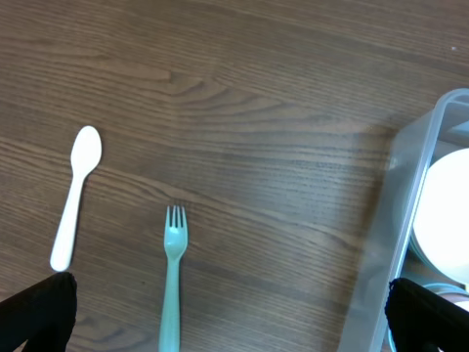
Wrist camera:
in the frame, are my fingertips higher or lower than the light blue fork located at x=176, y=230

Lower

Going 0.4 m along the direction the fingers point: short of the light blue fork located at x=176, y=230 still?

No

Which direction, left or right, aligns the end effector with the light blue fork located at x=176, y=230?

left

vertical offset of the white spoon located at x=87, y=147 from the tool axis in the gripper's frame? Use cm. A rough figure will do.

down by 5

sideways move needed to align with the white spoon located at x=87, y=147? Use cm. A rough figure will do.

left by 16

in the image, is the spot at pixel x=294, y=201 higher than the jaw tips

Yes

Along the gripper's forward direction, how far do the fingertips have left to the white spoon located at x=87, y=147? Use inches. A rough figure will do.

10

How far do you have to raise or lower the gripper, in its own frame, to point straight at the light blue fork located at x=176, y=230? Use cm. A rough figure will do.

down by 13

